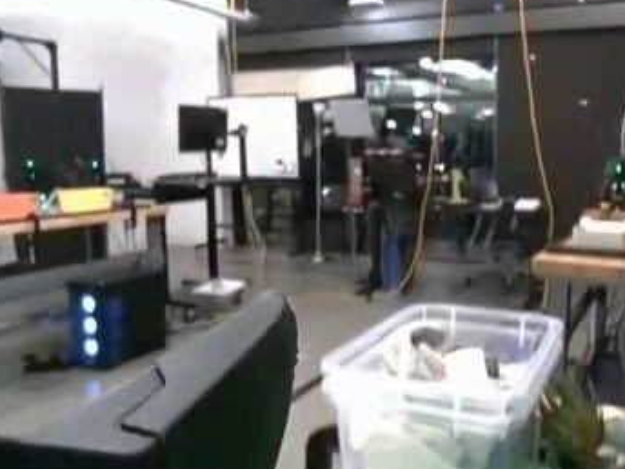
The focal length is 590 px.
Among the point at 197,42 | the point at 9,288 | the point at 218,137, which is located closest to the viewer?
the point at 9,288

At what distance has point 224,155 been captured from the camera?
14.433 ft

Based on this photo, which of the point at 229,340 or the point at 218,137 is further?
the point at 218,137

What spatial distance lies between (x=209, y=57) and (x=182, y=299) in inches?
92.15

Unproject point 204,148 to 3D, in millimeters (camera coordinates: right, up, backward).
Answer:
(-713, 586, -4120)

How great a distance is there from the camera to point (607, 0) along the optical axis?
13.198ft

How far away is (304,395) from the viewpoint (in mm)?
2918

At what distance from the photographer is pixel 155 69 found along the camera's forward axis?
484.6 cm

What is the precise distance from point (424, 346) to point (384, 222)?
4061 millimetres

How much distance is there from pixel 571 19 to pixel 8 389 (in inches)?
169.17

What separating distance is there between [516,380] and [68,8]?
4557 millimetres

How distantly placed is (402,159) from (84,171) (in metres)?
2.135

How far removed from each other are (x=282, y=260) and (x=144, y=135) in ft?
5.631

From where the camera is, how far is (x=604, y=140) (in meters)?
4.060

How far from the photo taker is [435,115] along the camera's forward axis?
4.883 metres

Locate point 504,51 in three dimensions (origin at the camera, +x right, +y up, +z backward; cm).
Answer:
(152.8, 146.2, -449.8)

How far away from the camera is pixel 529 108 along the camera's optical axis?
4390 millimetres

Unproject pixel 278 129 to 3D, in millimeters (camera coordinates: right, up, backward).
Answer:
(-266, 875, -5006)

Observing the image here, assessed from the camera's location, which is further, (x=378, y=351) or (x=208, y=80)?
(x=208, y=80)

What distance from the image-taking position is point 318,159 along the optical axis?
5163mm

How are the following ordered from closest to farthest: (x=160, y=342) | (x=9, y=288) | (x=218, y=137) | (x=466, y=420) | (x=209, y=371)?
1. (x=209, y=371)
2. (x=466, y=420)
3. (x=9, y=288)
4. (x=160, y=342)
5. (x=218, y=137)

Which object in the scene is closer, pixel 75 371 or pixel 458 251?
pixel 75 371

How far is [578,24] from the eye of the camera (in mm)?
4147
